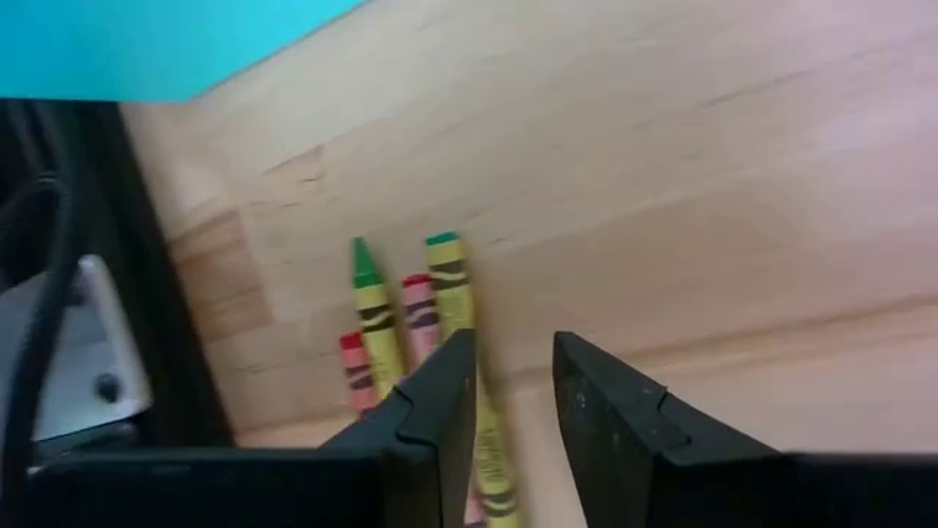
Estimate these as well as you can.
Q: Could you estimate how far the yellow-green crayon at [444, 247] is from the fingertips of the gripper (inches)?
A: approx. 1.2 in
